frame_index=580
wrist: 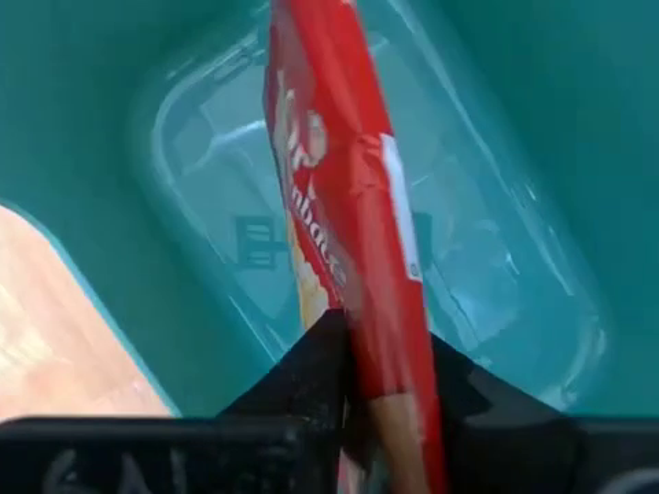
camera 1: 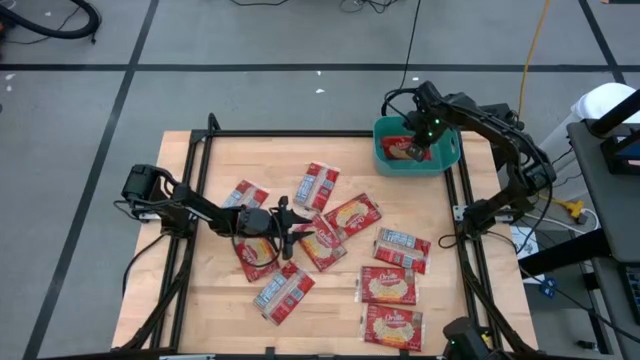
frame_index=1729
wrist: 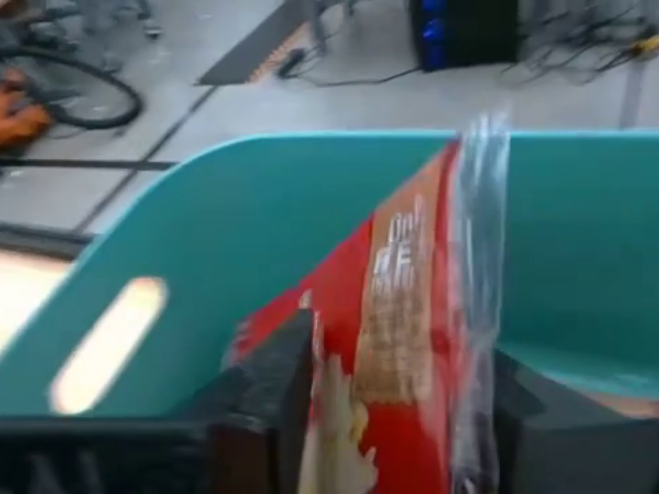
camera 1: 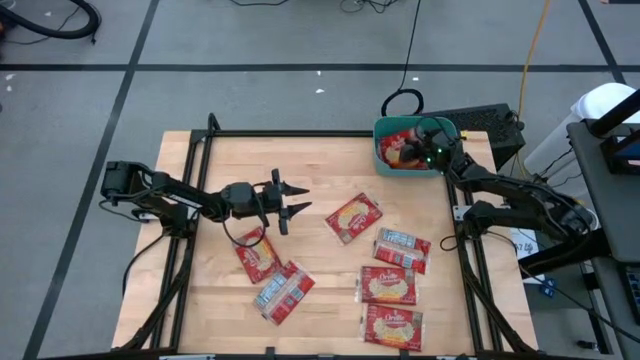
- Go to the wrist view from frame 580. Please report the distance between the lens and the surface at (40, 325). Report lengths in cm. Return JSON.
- {"answer_cm": 21.0}
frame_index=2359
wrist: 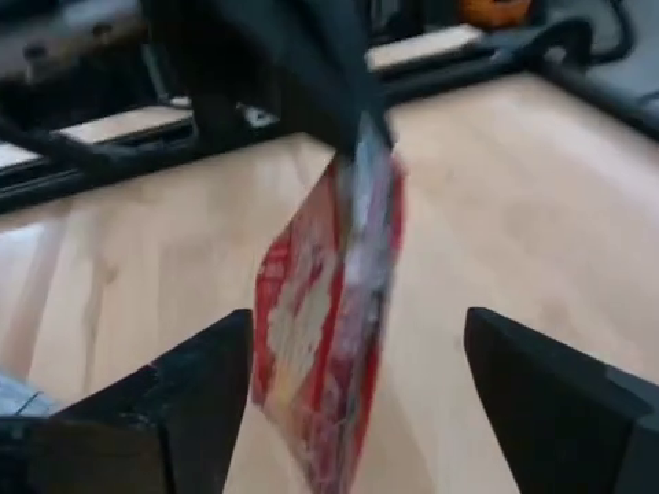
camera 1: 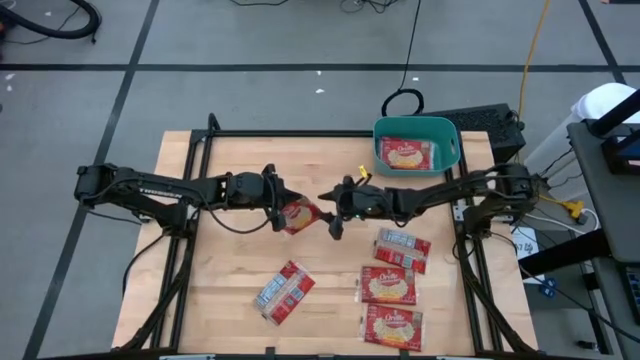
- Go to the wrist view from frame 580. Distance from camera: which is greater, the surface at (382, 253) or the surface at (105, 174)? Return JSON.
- {"answer": "surface at (105, 174)"}
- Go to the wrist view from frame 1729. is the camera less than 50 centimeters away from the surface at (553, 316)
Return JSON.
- {"answer": true}
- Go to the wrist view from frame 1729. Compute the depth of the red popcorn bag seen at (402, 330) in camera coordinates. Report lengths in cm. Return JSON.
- {"answer_cm": 7.6}
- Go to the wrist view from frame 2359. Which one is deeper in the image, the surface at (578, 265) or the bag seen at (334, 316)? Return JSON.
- {"answer": "surface at (578, 265)"}
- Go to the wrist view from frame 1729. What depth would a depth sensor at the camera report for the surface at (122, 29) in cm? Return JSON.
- {"answer_cm": 371.6}
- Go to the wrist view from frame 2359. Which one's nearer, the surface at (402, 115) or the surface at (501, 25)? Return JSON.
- {"answer": "surface at (402, 115)"}
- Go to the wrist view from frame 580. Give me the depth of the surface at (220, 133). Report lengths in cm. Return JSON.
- {"answer_cm": 19.8}
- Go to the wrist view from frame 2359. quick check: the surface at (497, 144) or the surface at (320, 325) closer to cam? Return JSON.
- {"answer": "surface at (320, 325)"}
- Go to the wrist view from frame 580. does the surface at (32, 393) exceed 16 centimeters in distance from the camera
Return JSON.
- {"answer": true}
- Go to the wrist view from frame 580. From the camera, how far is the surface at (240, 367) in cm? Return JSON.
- {"answer_cm": 20.1}
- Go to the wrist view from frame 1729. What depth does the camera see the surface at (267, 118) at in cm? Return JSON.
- {"answer_cm": 211.8}
